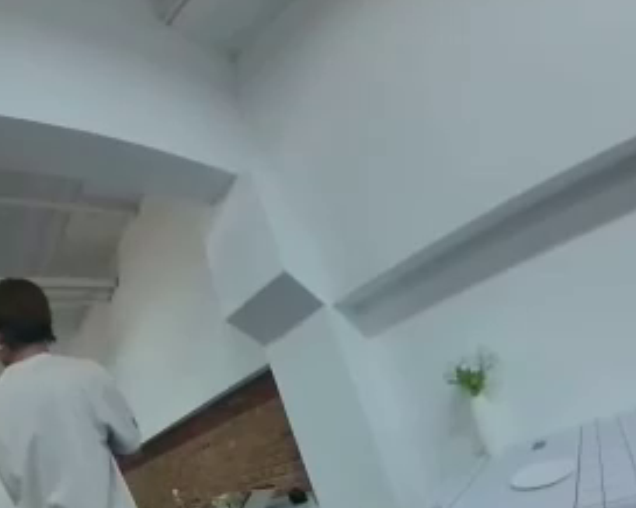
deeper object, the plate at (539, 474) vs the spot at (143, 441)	spot at (143, 441)
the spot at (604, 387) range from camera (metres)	0.807
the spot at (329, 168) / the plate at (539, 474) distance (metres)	1.279
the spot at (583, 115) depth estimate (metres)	0.891
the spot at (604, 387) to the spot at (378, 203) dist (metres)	0.972
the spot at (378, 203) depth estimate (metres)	1.286
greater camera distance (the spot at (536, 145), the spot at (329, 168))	spot at (329, 168)
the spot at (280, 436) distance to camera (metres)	1.656
